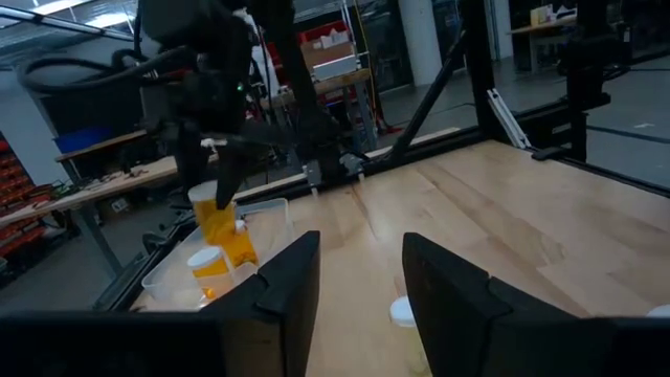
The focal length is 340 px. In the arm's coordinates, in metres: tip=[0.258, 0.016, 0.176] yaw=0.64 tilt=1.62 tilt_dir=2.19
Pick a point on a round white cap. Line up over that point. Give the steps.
Round white cap: at (207, 256)
Spot straight below the gripper: below the picture
Gap right in the picture ~ -0.218 m
Gap up in the picture ~ 0.297 m
Picture right, in the arm's axes = (cos(yaw), sin(yaw)) = (cos(0.64), sin(0.64)) = (0.802, 0.597)
Picture up, in the arm's axes = (-sin(yaw), cos(yaw)) = (-0.597, 0.802)
Move = gap right * picture right + gap up * picture up = -0.218 * (0.802, 0.597) + 0.297 * (-0.597, 0.802) = (-0.352, 0.108) m
Target = tip + move = (0.258, 0.016) + (-0.352, 0.108) = (-0.094, 0.124) m
Distance to move = sqrt((-0.352)**2 + 0.108**2) = 0.368 m
Already lined up (within 0.02 m)? 0.368 >= 0.02, so no
